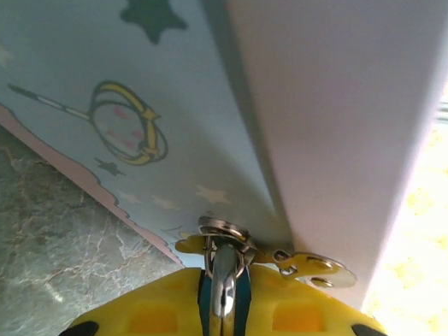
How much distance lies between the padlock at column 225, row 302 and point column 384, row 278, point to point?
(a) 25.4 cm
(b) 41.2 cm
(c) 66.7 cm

(c) 66.7 cm

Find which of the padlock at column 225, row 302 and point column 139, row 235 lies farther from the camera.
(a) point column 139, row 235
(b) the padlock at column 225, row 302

(a) point column 139, row 235

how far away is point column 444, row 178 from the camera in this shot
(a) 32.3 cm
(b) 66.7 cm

(b) 66.7 cm

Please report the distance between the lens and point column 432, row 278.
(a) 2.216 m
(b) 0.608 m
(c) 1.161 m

(b) 0.608 m

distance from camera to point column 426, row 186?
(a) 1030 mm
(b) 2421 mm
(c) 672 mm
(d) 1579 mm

(c) 672 mm

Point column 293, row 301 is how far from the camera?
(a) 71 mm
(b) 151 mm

(a) 71 mm

